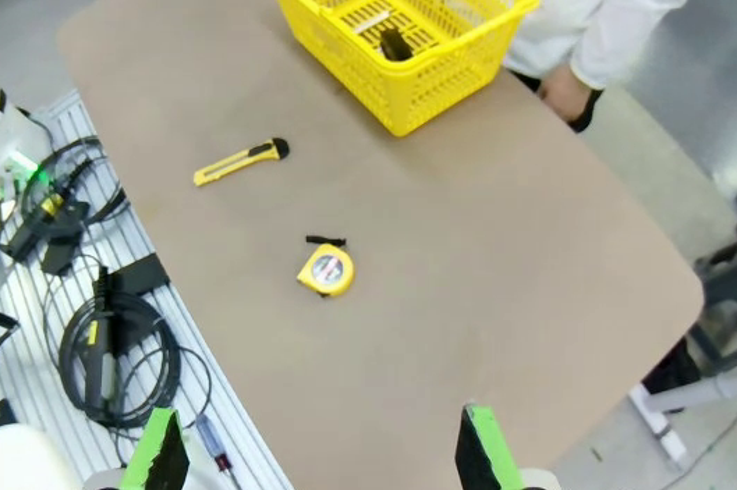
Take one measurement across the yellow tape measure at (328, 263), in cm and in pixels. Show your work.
Actual size ≈ 6.9 cm
Edge pixels: (320, 293), (335, 241)
Apparent size = √((335 - 320)² + (293 - 241)²) = 54 px
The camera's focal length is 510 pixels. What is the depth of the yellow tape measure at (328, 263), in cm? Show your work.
Depth = focal length × actual size / apparent size = 510 × 6.9 / 54 = 65.2 cm
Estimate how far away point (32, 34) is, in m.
2.360
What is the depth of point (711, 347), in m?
1.259
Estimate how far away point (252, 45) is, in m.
0.803
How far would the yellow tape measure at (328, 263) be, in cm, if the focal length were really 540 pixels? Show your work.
Depth = focal length × actual size / apparent size = 540 × 6.9 / 54 = 69.0 cm
